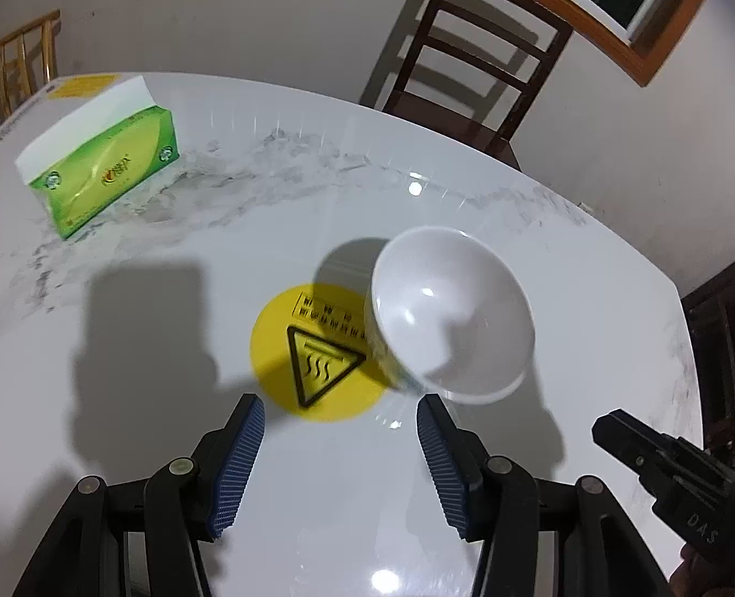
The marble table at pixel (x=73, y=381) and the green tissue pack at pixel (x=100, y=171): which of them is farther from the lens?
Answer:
The green tissue pack.
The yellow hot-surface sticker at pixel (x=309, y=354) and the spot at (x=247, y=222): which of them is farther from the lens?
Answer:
The spot at (x=247, y=222).
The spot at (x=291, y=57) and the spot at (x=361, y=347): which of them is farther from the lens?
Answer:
The spot at (x=291, y=57).
